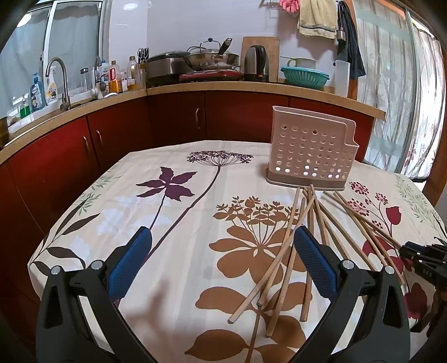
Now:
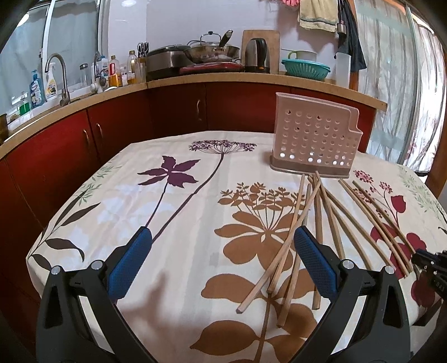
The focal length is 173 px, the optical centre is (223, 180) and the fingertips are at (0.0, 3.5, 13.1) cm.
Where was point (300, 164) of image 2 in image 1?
[295, 178]
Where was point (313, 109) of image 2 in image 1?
[309, 124]
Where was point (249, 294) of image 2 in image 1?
[240, 305]
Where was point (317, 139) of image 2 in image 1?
[313, 153]
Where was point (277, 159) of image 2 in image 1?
[272, 172]
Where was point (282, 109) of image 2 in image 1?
[278, 124]
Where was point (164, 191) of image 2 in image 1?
[161, 204]
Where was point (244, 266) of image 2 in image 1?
[236, 280]
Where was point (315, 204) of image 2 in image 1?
[309, 218]
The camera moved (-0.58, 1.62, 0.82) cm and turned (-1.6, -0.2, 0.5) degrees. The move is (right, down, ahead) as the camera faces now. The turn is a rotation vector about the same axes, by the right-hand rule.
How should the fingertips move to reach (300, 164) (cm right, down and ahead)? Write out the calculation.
Match in image 1: (295, 178)
Lens distortion: small
Corrected for the turn = (295, 178) rotated by (1.6, 0.2, -0.5) degrees = (296, 173)
Disparity in y = 173 - 164 = 9 px, too small to triangulate
Depth by eye ≈ 31.3 cm
Right of the camera ≈ 15.1 cm
Down from the camera ≈ -3.1 cm
Offset = (right, down, depth) - fingertips = (15.1, -3.1, 31.3) - (0.0, 3.5, 13.1) = (15.1, -6.6, 18.2) cm
Would closing now pinch that exact spot? no
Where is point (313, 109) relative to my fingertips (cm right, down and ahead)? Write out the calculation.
Match in image 1: (309, 124)
Lens distortion: too large to triangulate
Depth by eye ≈ 24.6 cm
Right of the camera ≈ 15.3 cm
Down from the camera ≈ -12.0 cm
Offset = (right, down, depth) - fingertips = (15.3, -12.0, 24.6) - (0.0, 3.5, 13.1) = (15.3, -15.5, 11.5) cm
Would closing now pinch that exact spot? no
